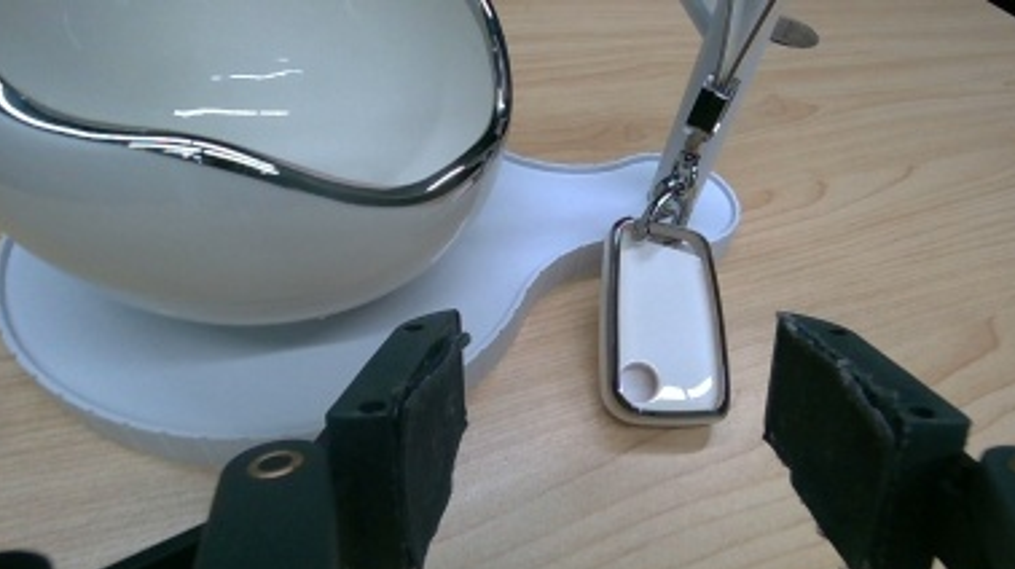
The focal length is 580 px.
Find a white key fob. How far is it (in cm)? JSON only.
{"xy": [667, 387], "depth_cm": 18.1}
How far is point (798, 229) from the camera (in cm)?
26.4
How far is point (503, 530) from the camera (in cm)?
16.0
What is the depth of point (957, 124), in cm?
35.4
